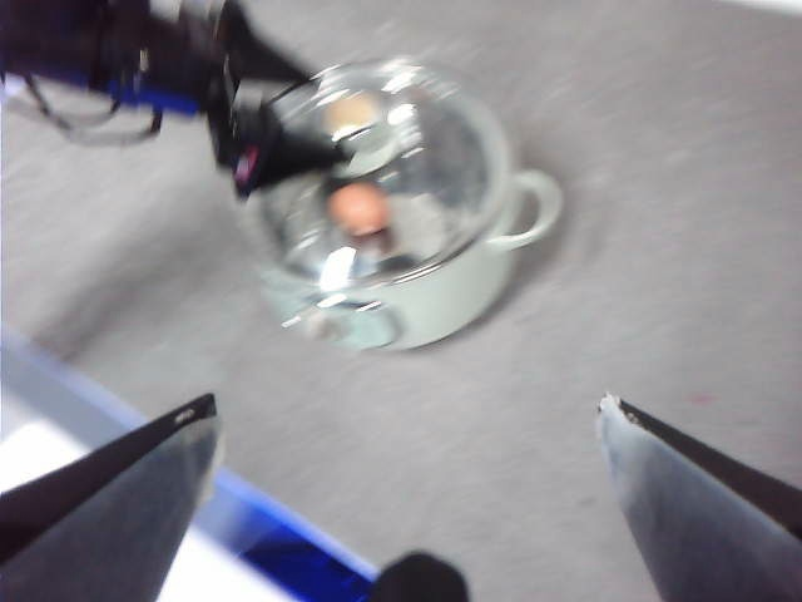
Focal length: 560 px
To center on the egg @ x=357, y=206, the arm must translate left.
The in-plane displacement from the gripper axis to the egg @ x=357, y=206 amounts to 48 millimeters left and 35 millimeters down.
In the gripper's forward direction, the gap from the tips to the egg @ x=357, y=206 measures 398 millimeters.
